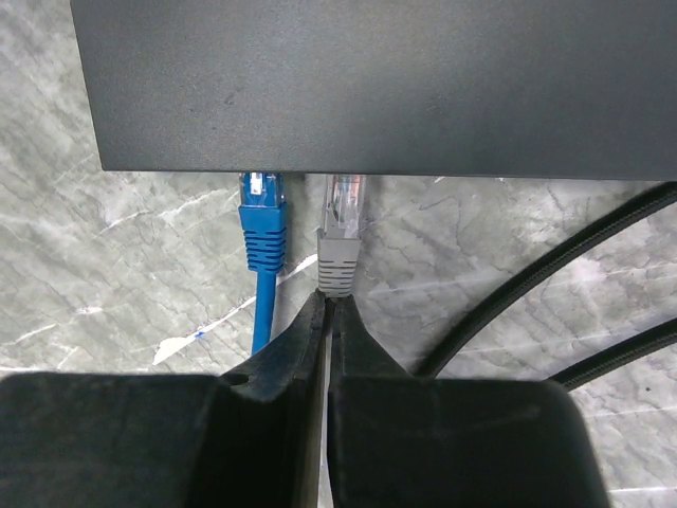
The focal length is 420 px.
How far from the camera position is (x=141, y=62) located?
0.104 meters

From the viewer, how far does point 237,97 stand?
10.5cm

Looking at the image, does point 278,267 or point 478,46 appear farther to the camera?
point 278,267

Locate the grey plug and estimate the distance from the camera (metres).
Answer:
(339, 227), 0.129 metres

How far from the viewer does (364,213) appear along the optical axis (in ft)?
0.458

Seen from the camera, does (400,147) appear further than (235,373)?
Yes

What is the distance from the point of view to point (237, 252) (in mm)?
149

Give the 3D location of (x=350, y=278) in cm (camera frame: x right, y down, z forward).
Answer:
(0.1, 0.9, 13.6)

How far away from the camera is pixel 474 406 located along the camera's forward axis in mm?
32

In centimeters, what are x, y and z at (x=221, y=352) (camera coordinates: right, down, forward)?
(-4.9, 4.0, 16.5)

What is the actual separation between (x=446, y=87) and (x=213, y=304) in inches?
4.38

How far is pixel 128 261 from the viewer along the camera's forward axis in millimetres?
155

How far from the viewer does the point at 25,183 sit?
14.9cm

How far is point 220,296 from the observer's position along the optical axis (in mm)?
156

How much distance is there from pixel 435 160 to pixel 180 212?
91mm

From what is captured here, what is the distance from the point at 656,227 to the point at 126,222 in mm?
179

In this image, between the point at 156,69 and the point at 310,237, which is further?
the point at 310,237

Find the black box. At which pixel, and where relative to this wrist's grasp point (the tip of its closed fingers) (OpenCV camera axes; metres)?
(370, 86), offset (0.011, -0.059, -0.047)

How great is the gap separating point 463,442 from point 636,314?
5.64 inches
